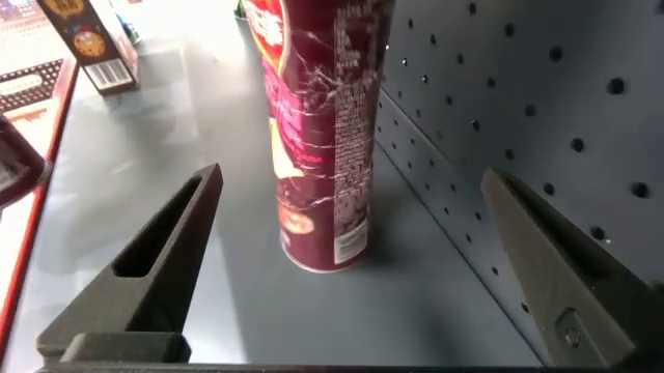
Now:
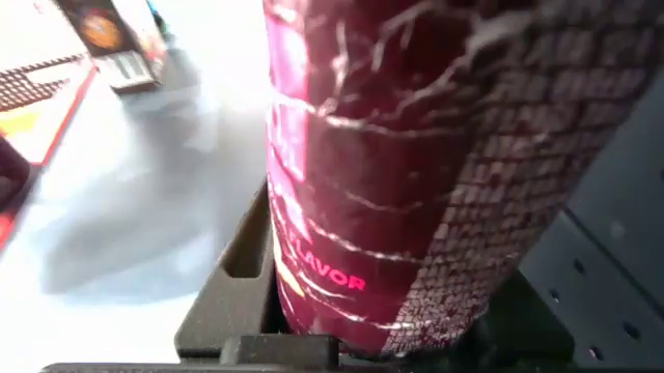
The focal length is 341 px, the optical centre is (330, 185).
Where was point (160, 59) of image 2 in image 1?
[134, 63]
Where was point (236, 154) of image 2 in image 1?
[212, 134]
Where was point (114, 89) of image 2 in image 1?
[99, 91]
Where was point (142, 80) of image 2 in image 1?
[124, 82]
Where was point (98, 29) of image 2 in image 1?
[87, 42]
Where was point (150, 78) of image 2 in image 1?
[131, 80]
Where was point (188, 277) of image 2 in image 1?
hidden
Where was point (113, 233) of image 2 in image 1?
[125, 196]
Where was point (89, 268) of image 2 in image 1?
[112, 221]
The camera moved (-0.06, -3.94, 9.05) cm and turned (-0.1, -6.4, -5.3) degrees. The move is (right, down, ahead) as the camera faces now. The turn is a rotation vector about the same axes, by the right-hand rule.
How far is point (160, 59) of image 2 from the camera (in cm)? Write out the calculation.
Match in image 1: (134, 63)
Lens distortion: small
Corrected for the turn = (134, 63) rotated by (0.1, 6.4, 5.3) degrees = (193, 54)
Shift in x = 193 - 160 = 33 px
Pixels from centre = 193 - 330 = -137 px
Depth = (focal length * move right - pixels from centre * move ahead) / shift = (341 * (-0.06) - (-137) * 9.05) / 33 = (-20.46 - (-1239.85)) / 33 = 1219.39 / 33 = 37.0 cm
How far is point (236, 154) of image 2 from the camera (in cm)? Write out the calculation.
Match in image 1: (212, 134)
Lens distortion: small
Corrected for the turn = (212, 134) rotated by (0.1, 6.4, 5.3) degrees = (258, 126)
Shift in y = 126 - 154 = -28 px
Pixels from centre = 126 - 185 = -59 px
Depth = (focal length * move down - pixels from centre * move ahead) / shift = (341 * (-3.94) - (-59) * 9.05) / (-28) = (-1343.54 - (-533.95)) / (-28) = -809.59 / (-28) = 28.9 cm
